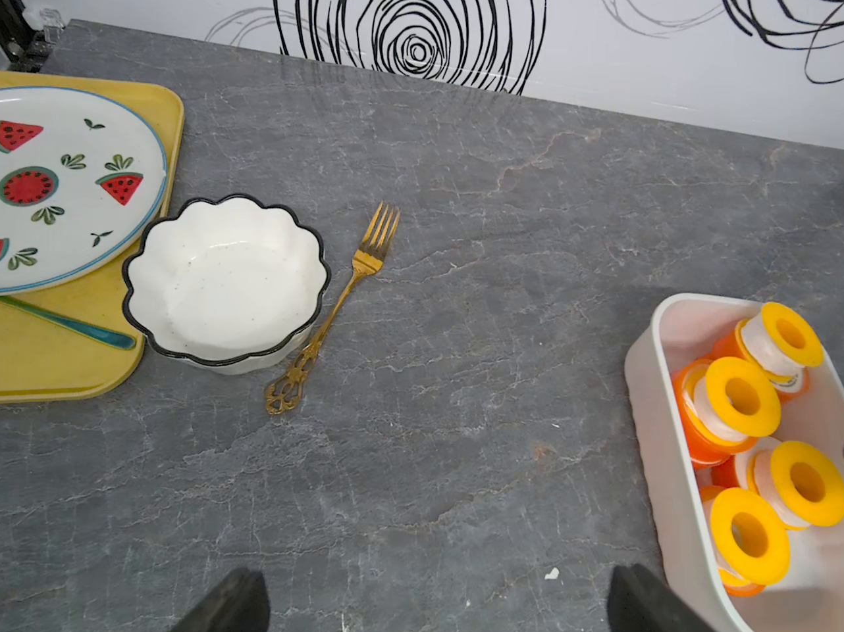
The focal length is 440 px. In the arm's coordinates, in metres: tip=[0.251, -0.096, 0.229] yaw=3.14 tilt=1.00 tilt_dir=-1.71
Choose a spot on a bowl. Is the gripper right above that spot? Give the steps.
Bowl: pixel (225, 285)
Spot straight below the gripper: (366, 596)
Gap right in the image ≈ -0.128 m
Gap up in the image ≈ 0.207 m
Image right, in the arm's axes = (cos(yaw), sin(yaw)) = (cos(3.14), sin(3.14)) = (-1.000, 0.002)
Image up, in the arm's axes = (-sin(yaw), cos(yaw)) = (-0.002, -1.000)
Move = gap right * image right + gap up * image up = -0.128 * (-1.000, 0.002) + 0.207 * (-0.002, -1.000) = (0.128, -0.207) m
New position = tip + move = (0.251, -0.096) + (0.128, -0.207) = (0.379, -0.303) m
Distance to move = sqrt(0.128^2 + (-0.207)^2) = 0.243 m
Lined up (within 0.02 m)? 0.243 >= 0.02, so no
